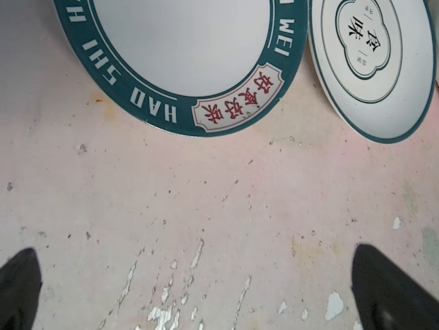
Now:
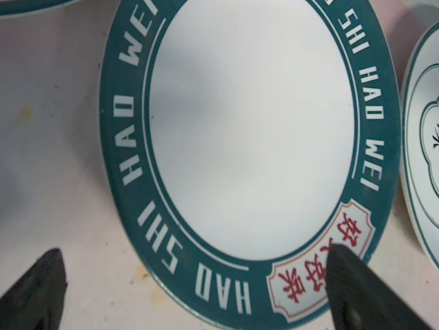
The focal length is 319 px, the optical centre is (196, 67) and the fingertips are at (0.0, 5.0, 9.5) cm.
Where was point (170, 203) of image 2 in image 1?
[110, 44]
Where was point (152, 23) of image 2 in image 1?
out of view
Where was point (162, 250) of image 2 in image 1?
[103, 70]
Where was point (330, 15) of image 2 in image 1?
out of view
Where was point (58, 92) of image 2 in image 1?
out of view
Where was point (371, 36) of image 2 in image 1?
out of view
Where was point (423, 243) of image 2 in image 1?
[335, 106]
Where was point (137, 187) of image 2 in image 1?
[81, 27]
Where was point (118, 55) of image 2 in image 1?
out of view
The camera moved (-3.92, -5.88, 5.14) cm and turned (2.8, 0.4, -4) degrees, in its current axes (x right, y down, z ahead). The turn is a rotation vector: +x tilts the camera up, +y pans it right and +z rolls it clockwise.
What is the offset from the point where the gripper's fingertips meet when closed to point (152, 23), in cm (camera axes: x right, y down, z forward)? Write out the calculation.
Same point in image 1: out of view, so can't triangulate
Depth by eye ≈ 13.6 cm
Right of the camera = (x - centre x) · depth / focal length = (152 - 196) · 13.6 / 319 = -1.9 cm
Down from the camera = (y - centre y) · depth / focal length = (23 - 67) · 13.6 / 319 = -1.9 cm
Offset = (right, down, depth) - fingertips = (-1.9, -1.9, 13.6) - (0.0, 5.0, 9.5) = (-1.9, -6.9, 4.1) cm
Would closing now pinch that exact spot? no
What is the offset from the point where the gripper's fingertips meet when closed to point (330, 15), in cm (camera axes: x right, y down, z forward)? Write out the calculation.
Same point in image 1: out of view, so can't triangulate
Depth by eye ≈ 18.9 cm
Right of the camera ≈ 7.9 cm
Down from the camera ≈ -2.9 cm
Offset = (right, down, depth) - fingertips = (7.9, -2.9, 18.9) - (0.0, 5.0, 9.5) = (7.9, -7.9, 9.4) cm
Would closing now pinch that exact spot? no
